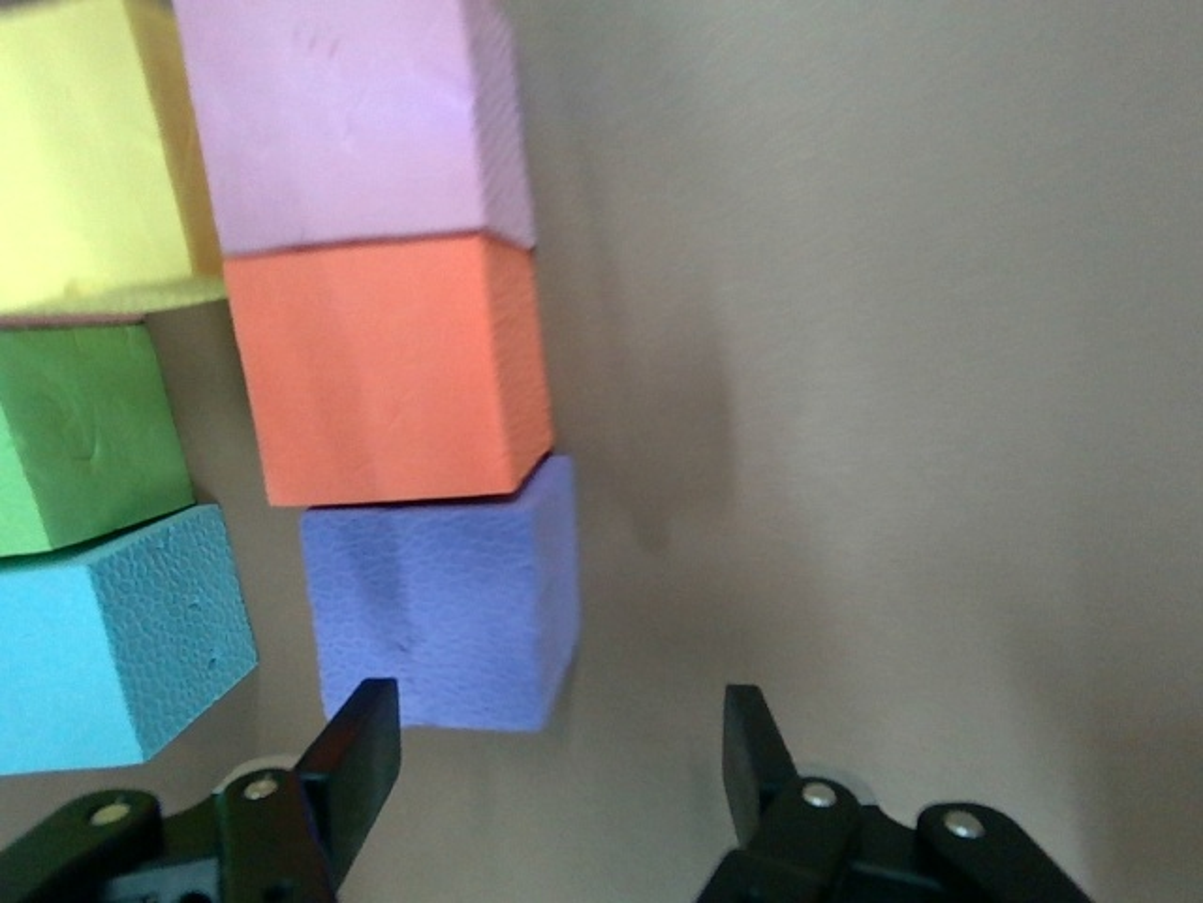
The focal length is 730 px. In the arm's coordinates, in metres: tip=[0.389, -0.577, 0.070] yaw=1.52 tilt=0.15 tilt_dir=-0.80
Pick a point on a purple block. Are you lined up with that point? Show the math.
Purple block: at (448, 599)
Spot straight below the gripper: (597, 610)
Offset right in the picture ≈ -0.028 m
Offset up in the picture ≈ 0.028 m
Picture right, in the arm's axes = (cos(yaw), sin(yaw)) = (cos(1.52), sin(1.52)) = (0.051, 0.999)
Picture up, in the arm's axes = (-sin(yaw), cos(yaw)) = (-0.999, 0.051)
Move = offset right × picture right + offset up × picture up = -0.028 × (0.051, 0.999) + 0.028 × (-0.999, 0.051) = (-0.029, -0.027) m
Goal = tip + move = (0.389, -0.577) + (-0.029, -0.027) = (0.360, -0.604) m
Distance to move = √((-0.029)² + (-0.027)²) = 0.040 m
Lined up (within 0.02 m)? 0.040 ≥ 0.02, so no
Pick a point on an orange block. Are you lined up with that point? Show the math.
Orange block: at (397, 369)
Spot straight below the gripper: (597, 610)
Offset right in the picture ≈ -0.037 m
Offset up in the picture ≈ 0.082 m
Picture right, in the arm's axes = (cos(yaw), sin(yaw)) = (cos(1.52), sin(1.52)) = (0.051, 0.999)
Picture up, in the arm's axes = (-sin(yaw), cos(yaw)) = (-0.999, 0.051)
Move = offset right × picture right + offset up × picture up = -0.037 × (0.051, 0.999) + 0.082 × (-0.999, 0.051) = (-0.084, -0.033) m
Goal = tip + move = (0.389, -0.577) + (-0.084, -0.033) = (0.305, -0.610) m
Distance to move = √((-0.084)² + (-0.033)²) = 0.090 m
Lined up (within 0.02 m)? 0.090 ≥ 0.02, so no
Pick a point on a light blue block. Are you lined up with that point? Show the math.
Light blue block: at (119, 638)
Spot straight below the gripper: (597, 610)
Offset right in the picture ≈ -0.124 m
Offset up in the picture ≈ 0.012 m (measured parallel to the ground, though from here the point appears below the landing spot)
Picture right, in the arm's axes = (cos(yaw), sin(yaw)) = (cos(1.52), sin(1.52)) = (0.051, 0.999)
Picture up, in the arm's axes = (-sin(yaw), cos(yaw)) = (-0.999, 0.051)
Move = offset right × picture right + offset up × picture up = -0.124 × (0.051, 0.999) + 0.012 × (-0.999, 0.051) = (-0.018, -0.123) m
Goal = tip + move = (0.389, -0.577) + (-0.018, -0.123) = (0.371, -0.700) m
Distance to move = √((-0.018)² + (-0.123)²) = 0.124 m
Lined up (within 0.02 m)? 0.124 ≥ 0.02, so no
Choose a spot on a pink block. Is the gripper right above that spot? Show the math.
Pink block: at (359, 117)
Spot straight below the gripper: (597, 610)
Offset right in the picture ≈ -0.042 m
Offset up in the picture ≈ 0.136 m
Picture right, in the arm's axes = (cos(yaw), sin(yaw)) = (cos(1.52), sin(1.52)) = (0.051, 0.999)
Picture up, in the arm's axes = (-sin(yaw), cos(yaw)) = (-0.999, 0.051)
Move = offset right × picture right + offset up × picture up = -0.042 × (0.051, 0.999) + 0.136 × (-0.999, 0.051) = (-0.138, -0.035) m
Goal = tip + move = (0.389, -0.577) + (-0.138, -0.035) = (0.251, -0.612) m
Distance to move = √((-0.138)² + (-0.035)²) = 0.142 m
Lined up (within 0.02 m)? 0.142 ≥ 0.02, so no
